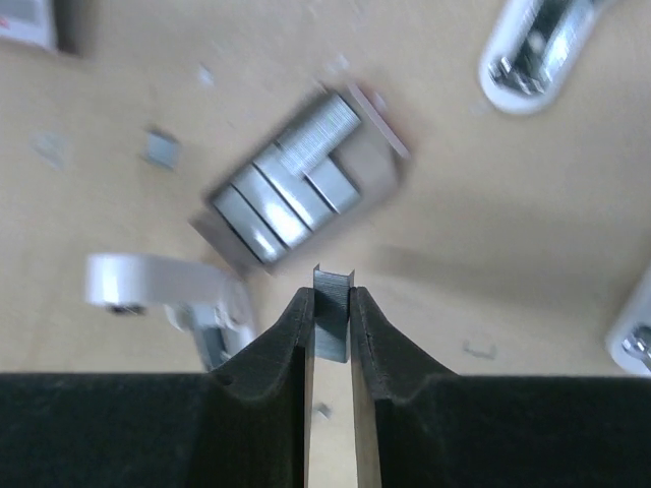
How far does the camera sit from the grey tray at (305, 188)?
About 17.9 cm

From the camera's viewpoint, is point (278, 366) closer in than point (220, 162)?
Yep

How far away from the viewer does point (13, 22) sit?
About 17.2 cm

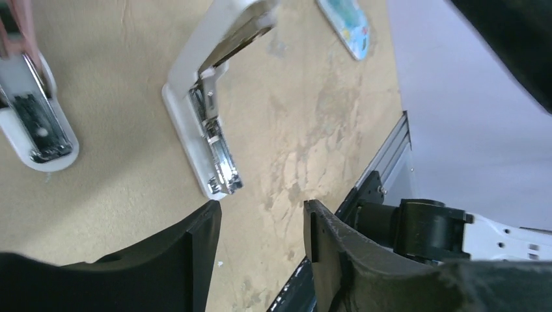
How far does the camera sit from the colourful card at (345, 19)?
About 40.2 cm

From the camera's viewpoint, is point (288, 48) closer in than point (84, 192)?
Nope

How far away from the viewer does point (108, 221) sit?
About 18.7 cm

